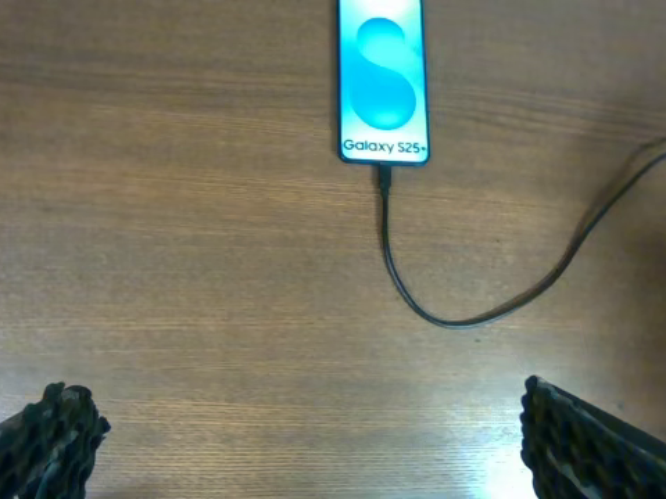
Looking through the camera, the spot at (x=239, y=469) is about 31.4 cm away.
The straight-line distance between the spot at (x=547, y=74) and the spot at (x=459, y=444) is 33.5 cm.
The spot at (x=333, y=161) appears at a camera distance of 36.5 cm.
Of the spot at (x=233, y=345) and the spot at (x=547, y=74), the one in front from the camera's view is the spot at (x=233, y=345).
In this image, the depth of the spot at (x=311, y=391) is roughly 33.3 cm.
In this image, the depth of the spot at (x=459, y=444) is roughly 34.8 cm.
